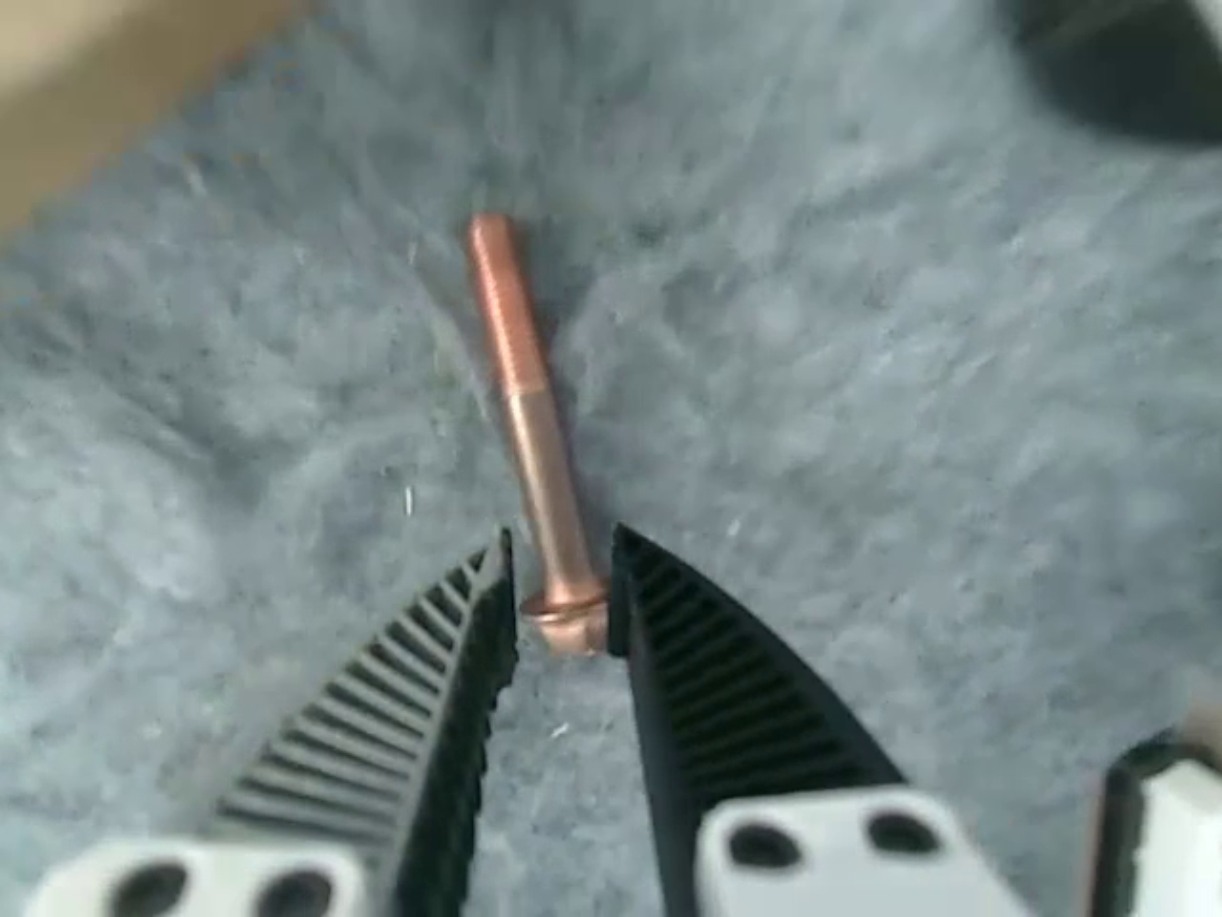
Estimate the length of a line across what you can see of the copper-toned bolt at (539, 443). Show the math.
True size ≈ 7.4 cm
Endpoints: (506, 218), (571, 654)
Size in the image = √((571 − 506)² + (654 − 218)²) = 441 px
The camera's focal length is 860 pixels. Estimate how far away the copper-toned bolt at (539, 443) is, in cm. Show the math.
Depth = focal length × true size / size in the image = 860 × 7.4 / 441 = 14.4 cm
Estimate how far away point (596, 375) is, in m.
0.149
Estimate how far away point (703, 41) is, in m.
0.143
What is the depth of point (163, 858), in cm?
7.2
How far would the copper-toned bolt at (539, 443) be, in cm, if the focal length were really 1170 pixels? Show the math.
Depth = focal length × true size / size in the image = 1170 × 7.4 / 441 = 19.6 cm
